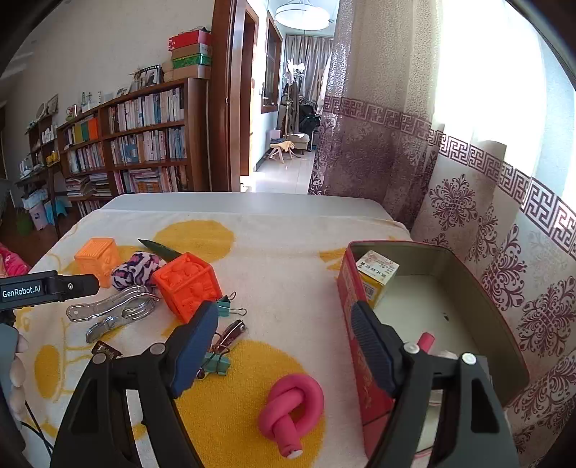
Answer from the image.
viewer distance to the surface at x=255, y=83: 204.4 cm
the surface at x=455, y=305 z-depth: 23.9 cm
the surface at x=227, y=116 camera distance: 118.7 cm
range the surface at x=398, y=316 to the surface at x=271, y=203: 36.1 cm
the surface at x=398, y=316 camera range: 23.7 cm
